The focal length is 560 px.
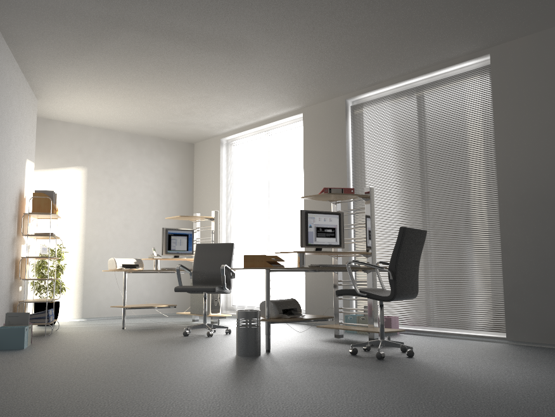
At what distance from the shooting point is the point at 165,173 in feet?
31.5

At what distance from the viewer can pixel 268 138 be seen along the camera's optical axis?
874 cm

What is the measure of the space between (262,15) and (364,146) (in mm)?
2594

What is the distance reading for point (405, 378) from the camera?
12.1 ft

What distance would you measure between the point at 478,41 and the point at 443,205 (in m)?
1.74

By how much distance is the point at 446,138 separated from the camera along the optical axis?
246 inches

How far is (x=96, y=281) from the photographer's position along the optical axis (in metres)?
8.61

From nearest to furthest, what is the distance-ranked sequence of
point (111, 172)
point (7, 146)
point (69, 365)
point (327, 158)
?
point (69, 365)
point (7, 146)
point (327, 158)
point (111, 172)

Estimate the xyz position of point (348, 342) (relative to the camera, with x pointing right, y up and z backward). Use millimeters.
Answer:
(706, -1326, -5607)

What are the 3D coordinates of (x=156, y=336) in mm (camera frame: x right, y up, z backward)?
(-1344, -1410, -6225)

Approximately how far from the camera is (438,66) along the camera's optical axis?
6304mm

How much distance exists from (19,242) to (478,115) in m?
5.38

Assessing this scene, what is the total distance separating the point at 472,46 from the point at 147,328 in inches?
197

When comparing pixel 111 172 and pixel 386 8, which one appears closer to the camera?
pixel 386 8

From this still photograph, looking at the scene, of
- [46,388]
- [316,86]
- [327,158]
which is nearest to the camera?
[46,388]

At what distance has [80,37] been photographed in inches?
216

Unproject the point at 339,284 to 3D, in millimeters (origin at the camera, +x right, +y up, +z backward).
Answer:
(671, -818, -6073)

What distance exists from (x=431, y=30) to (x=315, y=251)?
2416mm

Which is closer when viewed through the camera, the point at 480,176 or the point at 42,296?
the point at 480,176

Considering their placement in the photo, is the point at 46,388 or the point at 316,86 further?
the point at 316,86

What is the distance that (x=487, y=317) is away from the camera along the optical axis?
18.9 feet

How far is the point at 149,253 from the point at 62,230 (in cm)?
148

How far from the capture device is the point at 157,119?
8438mm
